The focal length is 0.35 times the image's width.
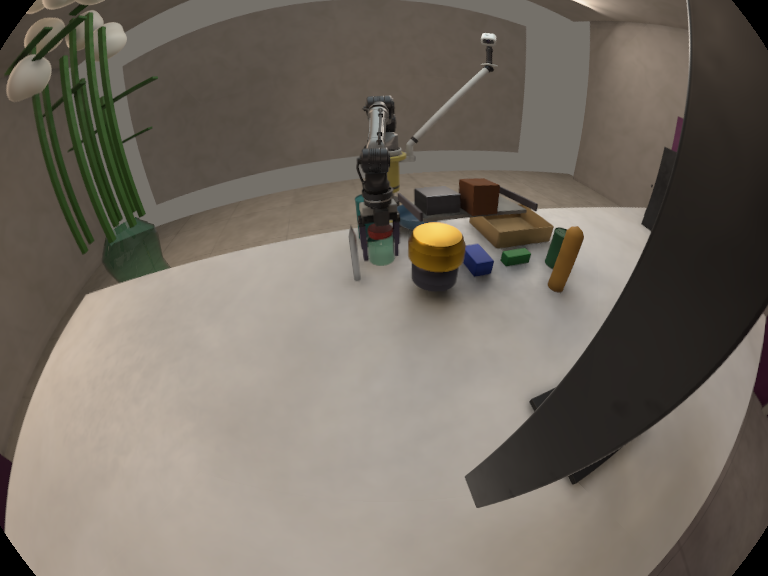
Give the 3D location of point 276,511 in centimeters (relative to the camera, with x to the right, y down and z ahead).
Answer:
(-14.5, 30.1, 25.9)

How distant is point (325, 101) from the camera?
3.884m

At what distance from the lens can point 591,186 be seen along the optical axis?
353.6cm

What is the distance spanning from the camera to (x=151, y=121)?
301.6cm

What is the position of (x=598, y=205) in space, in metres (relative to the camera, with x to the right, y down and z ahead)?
(3.128, -1.203, 2.981)

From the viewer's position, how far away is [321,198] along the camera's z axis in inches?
119.73

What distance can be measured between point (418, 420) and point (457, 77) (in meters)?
5.711

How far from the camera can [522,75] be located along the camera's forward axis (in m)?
4.027

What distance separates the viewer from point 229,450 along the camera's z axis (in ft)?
1.056

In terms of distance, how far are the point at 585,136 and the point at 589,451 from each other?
540.0 centimetres

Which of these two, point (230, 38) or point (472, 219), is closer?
point (472, 219)

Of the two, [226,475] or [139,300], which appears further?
[139,300]

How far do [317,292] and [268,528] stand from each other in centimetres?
47.6

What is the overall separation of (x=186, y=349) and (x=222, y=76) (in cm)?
508.6

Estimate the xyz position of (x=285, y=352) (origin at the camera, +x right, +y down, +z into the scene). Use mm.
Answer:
(-183, 120, 473)

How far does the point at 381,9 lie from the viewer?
290.7 cm

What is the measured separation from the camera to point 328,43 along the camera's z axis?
3.192 m

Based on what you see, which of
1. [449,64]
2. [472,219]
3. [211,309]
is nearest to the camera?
[211,309]

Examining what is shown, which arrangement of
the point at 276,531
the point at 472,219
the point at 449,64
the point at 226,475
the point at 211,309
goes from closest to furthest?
1. the point at 276,531
2. the point at 226,475
3. the point at 211,309
4. the point at 472,219
5. the point at 449,64

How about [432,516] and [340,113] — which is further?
[340,113]

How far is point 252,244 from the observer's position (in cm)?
230.5

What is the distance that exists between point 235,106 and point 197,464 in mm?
5197

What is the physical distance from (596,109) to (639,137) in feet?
3.133
